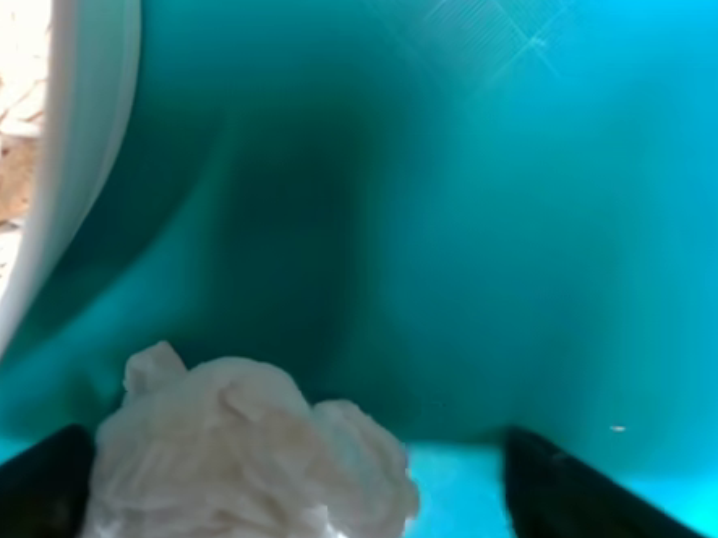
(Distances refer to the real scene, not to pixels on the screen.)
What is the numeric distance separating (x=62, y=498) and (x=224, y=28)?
76mm

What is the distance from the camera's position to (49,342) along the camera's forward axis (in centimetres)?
8.9

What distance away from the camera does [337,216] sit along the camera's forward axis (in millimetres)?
85

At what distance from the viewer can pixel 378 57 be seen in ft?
0.257

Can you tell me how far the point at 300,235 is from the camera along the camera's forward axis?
86mm

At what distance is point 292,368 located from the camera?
0.304 ft

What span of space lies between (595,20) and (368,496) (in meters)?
0.079

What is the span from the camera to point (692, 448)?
3.99 inches

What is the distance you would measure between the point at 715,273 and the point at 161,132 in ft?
0.301

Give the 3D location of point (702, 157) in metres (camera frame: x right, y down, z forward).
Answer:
(0.052, -0.017, 0.085)

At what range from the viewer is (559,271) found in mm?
90

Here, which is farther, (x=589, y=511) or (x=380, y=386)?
(x=380, y=386)

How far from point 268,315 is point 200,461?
26mm

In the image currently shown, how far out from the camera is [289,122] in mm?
80

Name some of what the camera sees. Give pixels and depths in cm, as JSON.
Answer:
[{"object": "crumpled white paper scrap", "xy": [245, 464], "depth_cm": 8.0}]

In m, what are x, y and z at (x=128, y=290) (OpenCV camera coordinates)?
(-0.040, 0.004, 0.087)

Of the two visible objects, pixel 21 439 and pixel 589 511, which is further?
pixel 21 439
